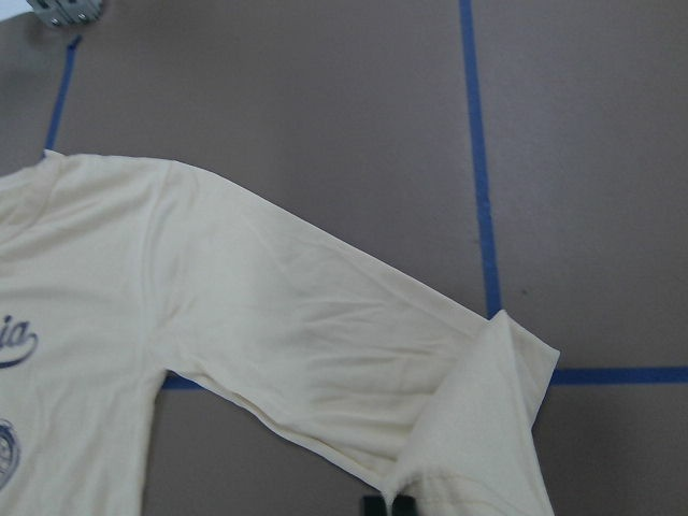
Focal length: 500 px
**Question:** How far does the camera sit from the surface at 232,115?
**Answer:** 18 inches

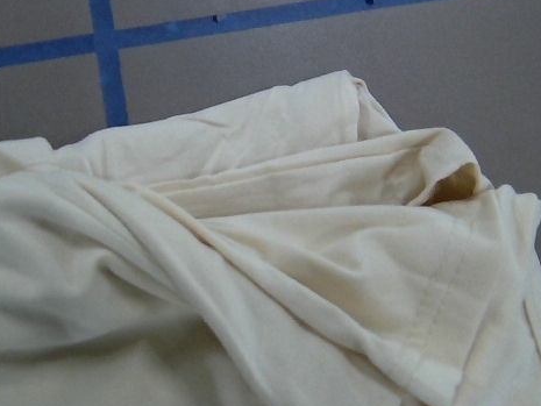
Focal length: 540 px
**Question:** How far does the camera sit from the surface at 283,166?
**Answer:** 9 inches

